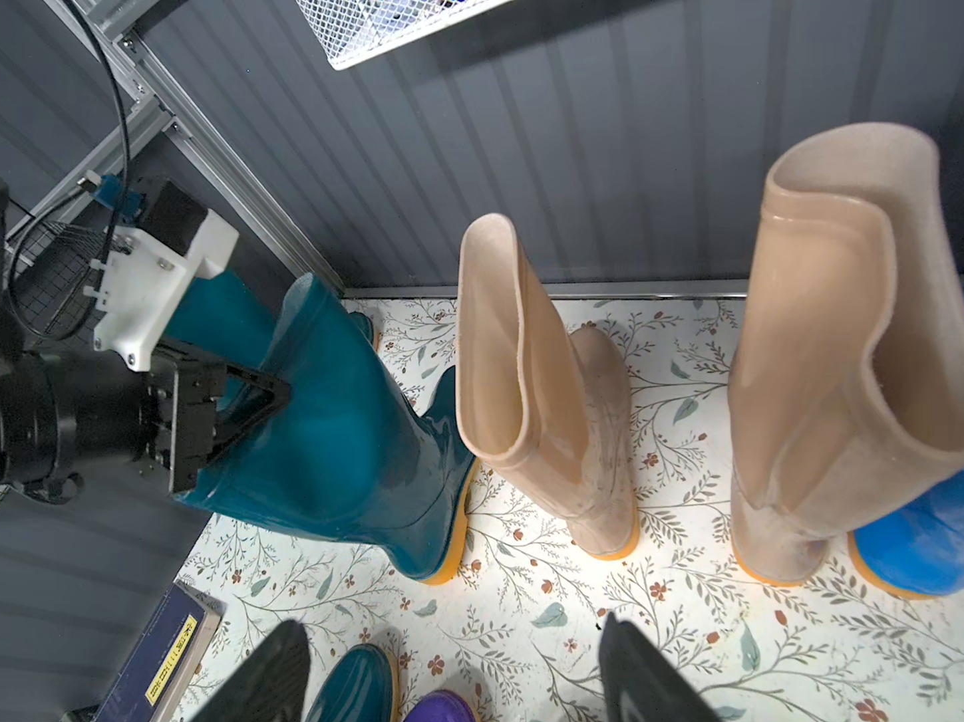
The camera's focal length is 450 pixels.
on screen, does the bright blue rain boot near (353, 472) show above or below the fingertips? Above
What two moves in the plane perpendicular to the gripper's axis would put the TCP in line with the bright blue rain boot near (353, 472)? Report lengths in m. Left: 0.081 m / down: 0.109 m
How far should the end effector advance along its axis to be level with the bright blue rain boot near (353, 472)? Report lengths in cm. 20.8 cm
